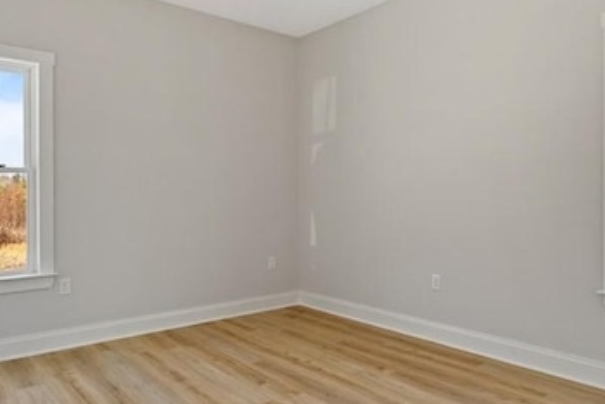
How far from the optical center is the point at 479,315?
11.7 feet

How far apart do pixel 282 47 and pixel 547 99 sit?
275 cm

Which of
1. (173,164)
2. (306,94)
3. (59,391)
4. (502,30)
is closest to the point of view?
(59,391)

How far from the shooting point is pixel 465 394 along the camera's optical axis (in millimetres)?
2830

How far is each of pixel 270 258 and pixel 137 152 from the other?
167 centimetres

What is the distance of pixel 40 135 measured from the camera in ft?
12.0

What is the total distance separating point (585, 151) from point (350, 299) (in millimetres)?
2380

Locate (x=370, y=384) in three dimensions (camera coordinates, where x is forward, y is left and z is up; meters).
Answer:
(3.00, -0.42, -1.12)

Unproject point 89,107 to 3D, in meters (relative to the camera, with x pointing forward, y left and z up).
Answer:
(3.87, 1.65, 0.72)

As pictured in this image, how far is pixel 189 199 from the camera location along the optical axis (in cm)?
442

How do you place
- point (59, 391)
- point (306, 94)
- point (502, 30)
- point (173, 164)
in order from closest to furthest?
1. point (59, 391)
2. point (502, 30)
3. point (173, 164)
4. point (306, 94)

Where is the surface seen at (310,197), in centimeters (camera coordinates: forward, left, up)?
(506, -8, 4)

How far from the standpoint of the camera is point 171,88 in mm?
4310

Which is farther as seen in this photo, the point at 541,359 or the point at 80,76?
the point at 80,76

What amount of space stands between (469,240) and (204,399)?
215 centimetres

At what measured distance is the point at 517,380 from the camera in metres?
3.03

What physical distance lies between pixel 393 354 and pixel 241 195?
2.10 meters

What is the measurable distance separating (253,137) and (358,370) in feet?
8.28

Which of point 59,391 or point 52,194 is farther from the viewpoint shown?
point 52,194

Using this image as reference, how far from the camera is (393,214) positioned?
422 centimetres

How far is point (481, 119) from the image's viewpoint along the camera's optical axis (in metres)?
3.57

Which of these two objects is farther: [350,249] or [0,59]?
[350,249]

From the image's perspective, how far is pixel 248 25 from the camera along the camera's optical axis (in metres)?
4.82
